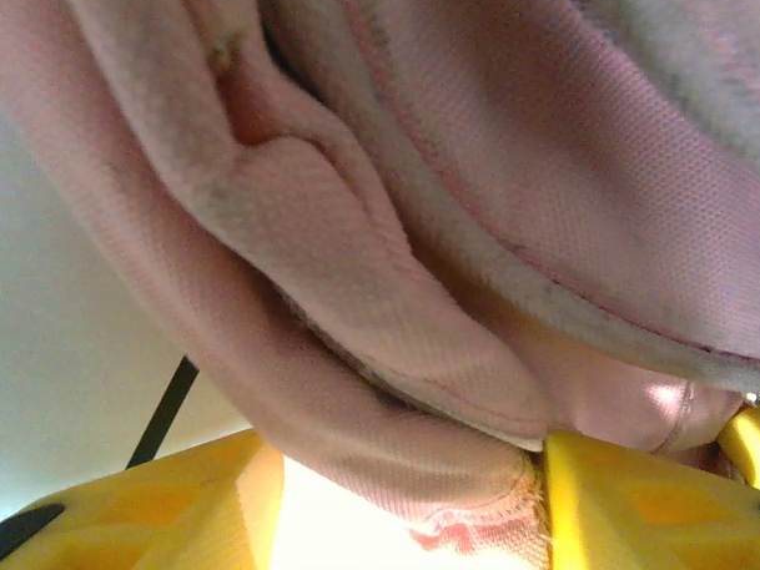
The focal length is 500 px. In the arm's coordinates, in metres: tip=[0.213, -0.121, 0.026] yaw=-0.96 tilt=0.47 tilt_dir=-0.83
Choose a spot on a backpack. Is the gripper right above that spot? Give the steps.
Backpack: pixel (498, 159)
Going straight down, the gripper lands at: (404, 453)
Offset right in the picture ≈ 0.013 m
Offset up in the picture ≈ 0.055 m
Picture right, in the arm's axes = (cos(yaw), sin(yaw)) = (cos(-0.96), sin(-0.96)) = (0.574, -0.819)
Picture up, in the arm's axes = (-sin(yaw), cos(yaw)) = (0.819, 0.574)
Move = offset right * picture right + offset up * picture up = 0.013 * (0.574, -0.819) + 0.055 * (0.819, 0.574) = (0.053, 0.021) m
Target = tip + move = (0.213, -0.121) + (0.053, 0.021) = (0.266, -0.100) m
Length of the move = sqrt(0.053^2 + 0.021^2) = 0.057 m
Lined up (within 0.02 m)? 0.057 >= 0.02, so no
